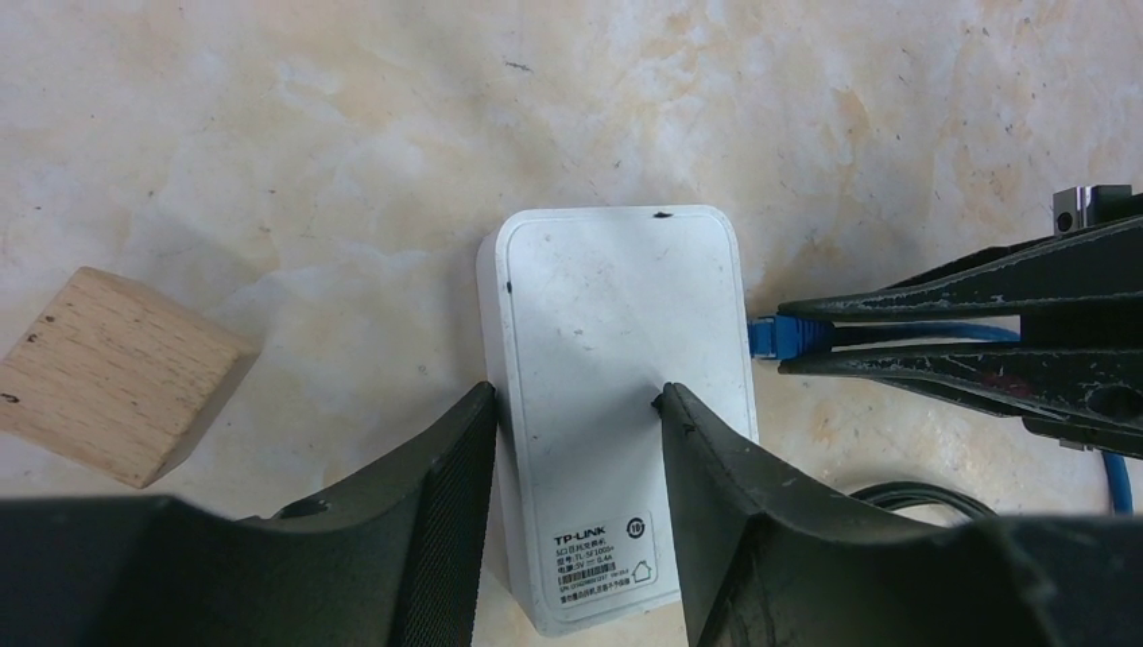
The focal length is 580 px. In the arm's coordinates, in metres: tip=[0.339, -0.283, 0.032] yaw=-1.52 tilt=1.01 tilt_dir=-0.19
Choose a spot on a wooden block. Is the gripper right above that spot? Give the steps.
Wooden block: at (124, 370)
Where the gripper would land: (580, 399)
Offset right in the image ≈ -0.093 m
Offset up in the image ≈ 0.006 m
Image right, in the arm's axes = (cos(yaw), sin(yaw)) = (cos(-1.52), sin(-1.52)) = (0.051, -0.999)
Image up, in the arm's axes = (-sin(yaw), cos(yaw)) = (0.999, 0.051)
Move = offset right × image right + offset up × image up = -0.093 × (0.051, -0.999) + 0.006 × (0.999, 0.051) = (0.001, 0.093) m
New position = tip + move = (0.339, -0.283) + (0.001, 0.093) = (0.340, -0.190) m
Distance to move = √(0.001² + 0.093²) = 0.093 m
Lined up (within 0.02 m)? 0.093 ≥ 0.02, so no
